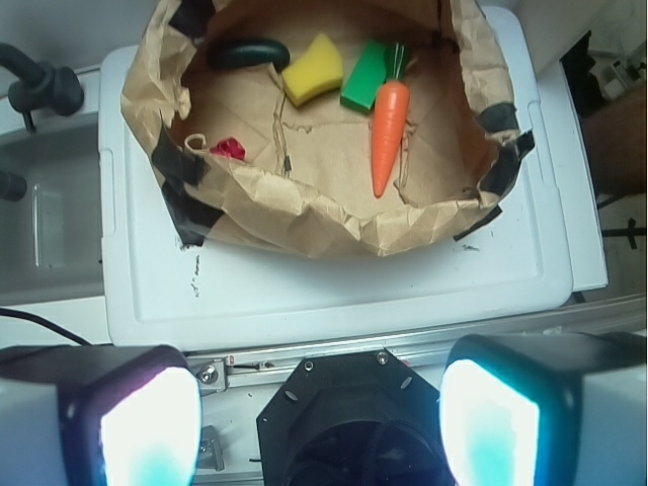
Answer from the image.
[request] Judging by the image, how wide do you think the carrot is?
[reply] 1.0 in.
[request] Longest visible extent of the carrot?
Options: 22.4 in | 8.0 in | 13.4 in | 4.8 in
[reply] 4.8 in
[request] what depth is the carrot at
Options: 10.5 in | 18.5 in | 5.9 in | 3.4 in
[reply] 10.5 in
